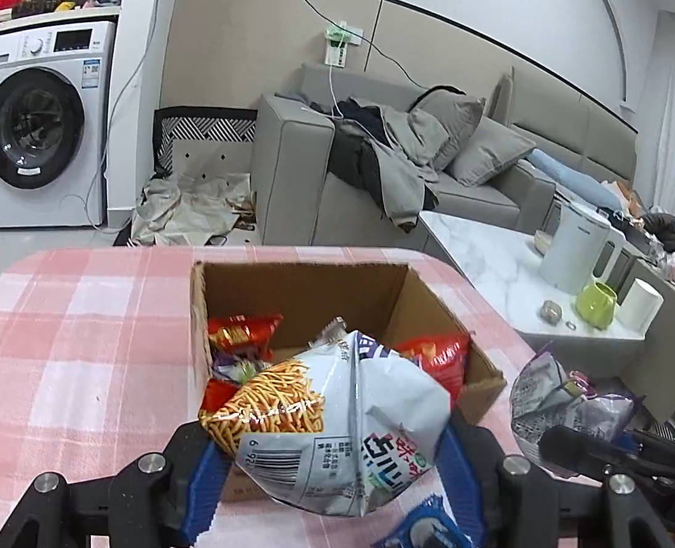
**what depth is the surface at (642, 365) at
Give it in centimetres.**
It's roughly 119.9 cm from the lens.

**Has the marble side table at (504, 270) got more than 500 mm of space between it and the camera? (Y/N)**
Y

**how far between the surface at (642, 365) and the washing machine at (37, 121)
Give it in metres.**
I'd say 3.201 m.

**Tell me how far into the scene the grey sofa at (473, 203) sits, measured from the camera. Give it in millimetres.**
Approximately 2092 mm.

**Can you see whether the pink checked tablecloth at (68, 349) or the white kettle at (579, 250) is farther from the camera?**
The white kettle is further away.

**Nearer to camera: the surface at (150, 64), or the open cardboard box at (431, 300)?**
The open cardboard box at (431, 300) is nearer the lens.

